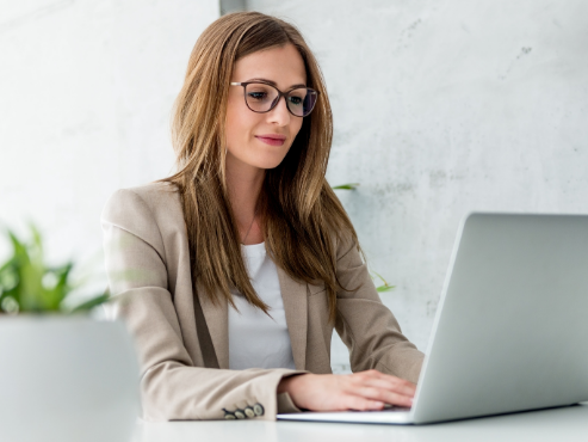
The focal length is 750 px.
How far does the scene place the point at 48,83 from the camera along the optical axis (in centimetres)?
424

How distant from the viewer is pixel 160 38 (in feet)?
11.9

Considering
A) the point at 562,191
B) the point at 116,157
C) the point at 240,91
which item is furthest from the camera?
the point at 116,157

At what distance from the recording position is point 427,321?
2.89 m

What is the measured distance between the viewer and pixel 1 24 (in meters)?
4.48

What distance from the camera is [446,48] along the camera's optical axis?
2.81 meters

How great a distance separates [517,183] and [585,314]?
1.72 meters

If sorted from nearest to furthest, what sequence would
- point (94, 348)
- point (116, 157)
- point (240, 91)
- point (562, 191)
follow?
1. point (94, 348)
2. point (240, 91)
3. point (562, 191)
4. point (116, 157)

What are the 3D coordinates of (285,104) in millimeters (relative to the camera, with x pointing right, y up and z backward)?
(-20, 281, -1808)

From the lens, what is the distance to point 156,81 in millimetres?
3636

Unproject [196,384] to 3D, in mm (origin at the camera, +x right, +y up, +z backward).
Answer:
(-154, -256, -1171)

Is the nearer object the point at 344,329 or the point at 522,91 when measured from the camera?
the point at 344,329

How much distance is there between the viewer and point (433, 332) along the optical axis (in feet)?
2.76

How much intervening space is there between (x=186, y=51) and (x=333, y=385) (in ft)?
8.77

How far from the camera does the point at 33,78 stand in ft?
14.1

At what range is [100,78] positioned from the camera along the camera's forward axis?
3.93 meters

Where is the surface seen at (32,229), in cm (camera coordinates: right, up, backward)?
(-17, -1, -48)

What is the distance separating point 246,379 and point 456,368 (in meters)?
0.36

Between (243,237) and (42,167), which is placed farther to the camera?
(42,167)

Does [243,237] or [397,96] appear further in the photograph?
[397,96]

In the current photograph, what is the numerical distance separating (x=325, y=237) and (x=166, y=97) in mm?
1858

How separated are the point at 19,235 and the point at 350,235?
1611mm

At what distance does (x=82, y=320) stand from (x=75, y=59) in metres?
3.86
